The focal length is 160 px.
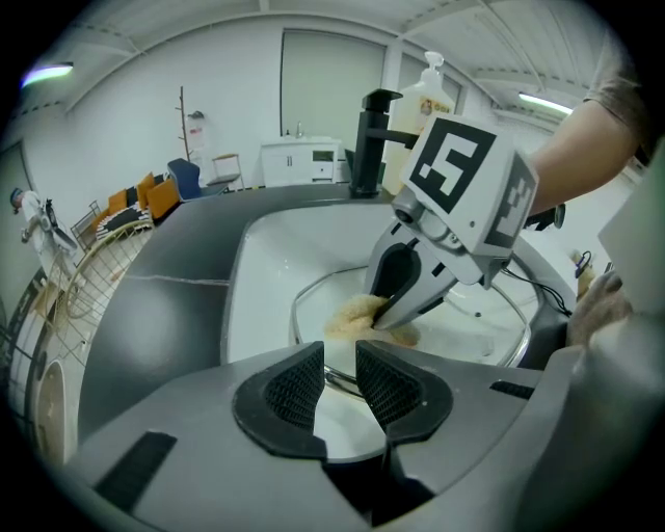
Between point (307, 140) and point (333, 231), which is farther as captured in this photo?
point (307, 140)

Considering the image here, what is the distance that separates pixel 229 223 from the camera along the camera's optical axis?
0.194 metres

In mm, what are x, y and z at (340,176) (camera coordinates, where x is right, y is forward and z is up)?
(15, 2534, 1533)

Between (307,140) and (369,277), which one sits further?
(307,140)

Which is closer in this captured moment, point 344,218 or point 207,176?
point 344,218

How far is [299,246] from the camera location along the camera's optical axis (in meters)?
0.276

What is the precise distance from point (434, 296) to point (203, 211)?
34.9cm

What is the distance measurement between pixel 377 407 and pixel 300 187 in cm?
35.0

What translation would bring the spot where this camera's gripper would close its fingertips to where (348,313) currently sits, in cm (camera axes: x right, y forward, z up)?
(0.1, 3.6, 0.7)

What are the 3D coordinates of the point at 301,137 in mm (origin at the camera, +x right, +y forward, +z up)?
(-576, 2003, 1943)

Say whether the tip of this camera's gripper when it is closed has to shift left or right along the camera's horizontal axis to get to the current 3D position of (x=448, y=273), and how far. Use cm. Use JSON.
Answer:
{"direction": "right", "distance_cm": 7.4}

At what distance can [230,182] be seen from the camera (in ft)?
5.109

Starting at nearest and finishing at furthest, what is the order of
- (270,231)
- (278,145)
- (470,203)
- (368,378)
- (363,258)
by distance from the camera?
(470,203) → (368,378) → (270,231) → (363,258) → (278,145)

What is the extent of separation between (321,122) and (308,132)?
280 millimetres

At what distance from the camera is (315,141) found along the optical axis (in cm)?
176.1

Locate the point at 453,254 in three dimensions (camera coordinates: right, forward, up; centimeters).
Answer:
(8.3, 10.0, 0.7)

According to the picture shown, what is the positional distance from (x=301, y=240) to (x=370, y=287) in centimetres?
15.7

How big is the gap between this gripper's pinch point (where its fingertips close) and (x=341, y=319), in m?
0.036

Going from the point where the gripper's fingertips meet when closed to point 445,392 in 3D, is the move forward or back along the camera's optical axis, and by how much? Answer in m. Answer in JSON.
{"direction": "back", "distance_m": 0.066}

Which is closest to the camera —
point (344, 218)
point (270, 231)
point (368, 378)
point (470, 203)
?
point (470, 203)

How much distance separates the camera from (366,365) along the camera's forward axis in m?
0.094

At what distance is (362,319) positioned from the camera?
14.9 cm

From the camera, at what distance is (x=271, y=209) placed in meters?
0.231

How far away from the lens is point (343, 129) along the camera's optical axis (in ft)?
7.182

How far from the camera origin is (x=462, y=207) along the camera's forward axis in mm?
72

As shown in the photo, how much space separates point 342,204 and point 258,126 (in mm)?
2684

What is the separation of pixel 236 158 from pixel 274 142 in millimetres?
593
